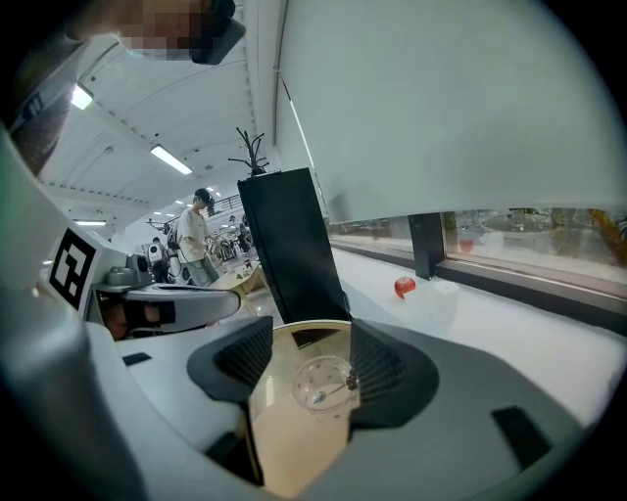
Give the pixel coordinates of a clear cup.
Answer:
(309, 373)

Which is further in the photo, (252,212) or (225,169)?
(225,169)

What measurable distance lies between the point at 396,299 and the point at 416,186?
1.370ft

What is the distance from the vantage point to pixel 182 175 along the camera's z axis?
287.7cm

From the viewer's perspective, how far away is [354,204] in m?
0.844

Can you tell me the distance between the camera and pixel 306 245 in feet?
2.672

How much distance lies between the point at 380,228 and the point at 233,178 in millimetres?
4219

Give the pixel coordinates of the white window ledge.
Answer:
(508, 312)

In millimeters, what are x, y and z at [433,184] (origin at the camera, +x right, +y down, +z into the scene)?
(371, -195, 356)

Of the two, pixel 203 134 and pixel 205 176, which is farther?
pixel 205 176

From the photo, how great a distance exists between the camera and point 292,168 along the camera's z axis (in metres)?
2.048

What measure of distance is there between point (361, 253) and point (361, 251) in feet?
0.091

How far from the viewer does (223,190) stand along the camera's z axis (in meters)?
4.011

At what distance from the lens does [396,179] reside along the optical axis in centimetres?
49.0

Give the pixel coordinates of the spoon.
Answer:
(334, 389)

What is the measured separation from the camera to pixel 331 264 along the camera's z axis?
34.31 inches

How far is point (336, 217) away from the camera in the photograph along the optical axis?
1.154 metres

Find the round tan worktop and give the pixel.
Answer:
(288,441)

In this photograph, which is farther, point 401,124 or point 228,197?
point 228,197

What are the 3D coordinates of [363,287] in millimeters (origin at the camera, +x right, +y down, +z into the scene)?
(253, 190, 683)

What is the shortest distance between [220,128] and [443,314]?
3628 millimetres

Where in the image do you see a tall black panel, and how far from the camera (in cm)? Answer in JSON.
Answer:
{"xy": [288, 244], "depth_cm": 78.7}
